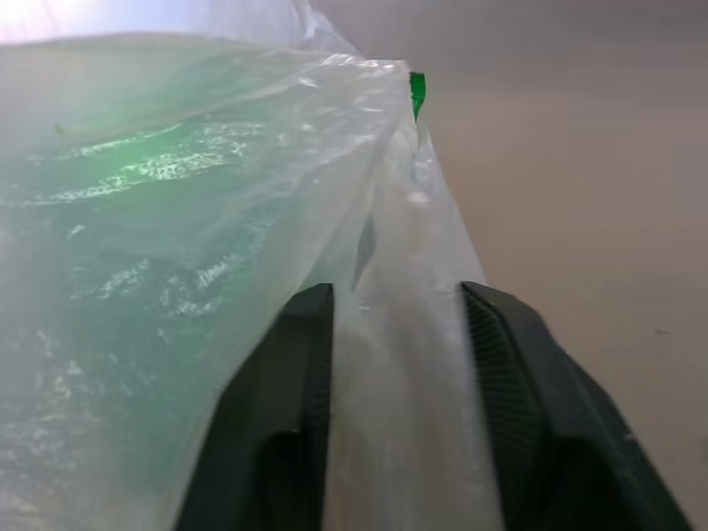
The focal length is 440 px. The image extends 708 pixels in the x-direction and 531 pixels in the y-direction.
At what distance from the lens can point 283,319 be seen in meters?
0.078

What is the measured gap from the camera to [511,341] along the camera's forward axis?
71 mm

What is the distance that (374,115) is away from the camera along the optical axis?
12.0 cm

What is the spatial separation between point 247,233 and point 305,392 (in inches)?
1.95

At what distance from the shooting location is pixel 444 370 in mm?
88

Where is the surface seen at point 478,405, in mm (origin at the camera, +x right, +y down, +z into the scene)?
(23, 26, 80)

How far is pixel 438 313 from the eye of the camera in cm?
9.7

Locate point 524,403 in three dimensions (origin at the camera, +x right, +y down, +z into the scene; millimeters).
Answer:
(25, 21, 65)

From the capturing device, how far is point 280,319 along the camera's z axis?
0.078m

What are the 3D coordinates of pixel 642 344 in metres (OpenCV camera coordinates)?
(0.074, 0.020, 0.111)

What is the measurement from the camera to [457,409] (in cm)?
8.3

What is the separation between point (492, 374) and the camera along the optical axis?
76 mm

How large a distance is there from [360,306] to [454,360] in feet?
0.085

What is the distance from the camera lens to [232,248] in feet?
0.325
